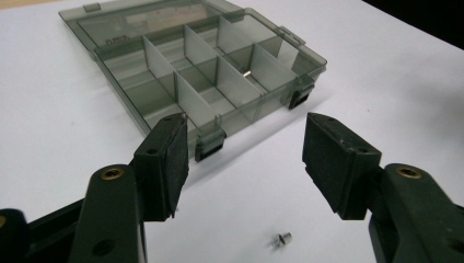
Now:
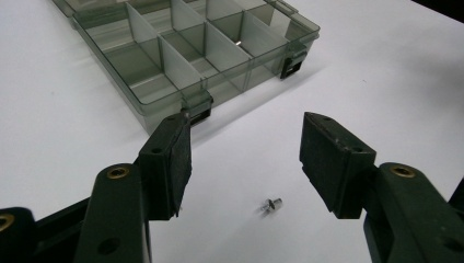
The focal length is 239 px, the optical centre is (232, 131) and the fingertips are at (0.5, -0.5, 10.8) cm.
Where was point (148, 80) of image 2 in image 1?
[162, 111]
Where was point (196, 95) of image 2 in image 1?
[211, 133]
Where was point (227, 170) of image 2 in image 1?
[237, 203]
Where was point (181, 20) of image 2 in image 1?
[193, 50]
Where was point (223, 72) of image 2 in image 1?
[238, 109]
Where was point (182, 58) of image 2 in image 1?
[197, 94]
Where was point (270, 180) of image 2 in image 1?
[278, 213]
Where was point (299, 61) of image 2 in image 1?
[307, 94]
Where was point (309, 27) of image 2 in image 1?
[316, 60]
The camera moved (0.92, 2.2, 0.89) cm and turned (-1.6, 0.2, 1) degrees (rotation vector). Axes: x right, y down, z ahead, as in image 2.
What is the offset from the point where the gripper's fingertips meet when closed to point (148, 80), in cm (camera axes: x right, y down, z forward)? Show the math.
Same point in image 1: (162, 111)
Lens distortion: small
Corrected for the turn = (162, 111) rotated by (1.6, -0.2, -1) degrees = (161, 105)
Shift in y = 105 − 80 = 25 px
Pixels from centre = 105 − 131 = -26 px
Depth = (focal length × move down − pixels from centre × move ahead) / shift = (239 × 2.2 − (-26) × 0.89) / 25 = (525.8 − (-23.14)) / 25 = 548.94 / 25 = 22.0 cm
Right of the camera = (x − centre x) × depth / focal length = (148 − 232) × 22.0 / 239 = -7.7 cm
Down from the camera = (y − centre y) × depth / focal length = (80 − 131) × 22.0 / 239 = -4.7 cm
Offset = (right, down, depth) − fingertips = (-7.7, -4.7, 22.0) − (0.5, -0.5, 10.8) = (-8.2, -4.2, 11.2) cm
Between the fingers? no
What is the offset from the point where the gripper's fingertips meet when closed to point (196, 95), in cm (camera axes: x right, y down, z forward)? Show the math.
Same point in image 1: (211, 133)
Lens distortion: small
Corrected for the turn = (211, 133) rotated by (1.6, -0.2, -1) degrees = (210, 127)
Shift in y = 127 − 95 = 32 px
Pixels from centre = 127 − 131 = -4 px
Depth = (focal length × move down − pixels from centre × move ahead) / shift = (239 × 2.2 − (-4) × 0.89) / 32 = (525.8 − (-3.56)) / 32 = 529.36 / 32 = 16.5 cm
Right of the camera = (x − centre x) × depth / focal length = (196 − 232) × 16.5 / 239 = -2.5 cm
Down from the camera = (y − centre y) × depth / focal length = (95 − 131) × 16.5 / 239 = -2.5 cm
Offset = (right, down, depth) − fingertips = (-2.5, -2.5, 16.5) − (0.5, -0.5, 10.8) = (-3.0, -2.0, 5.7) cm
Between the fingers? no
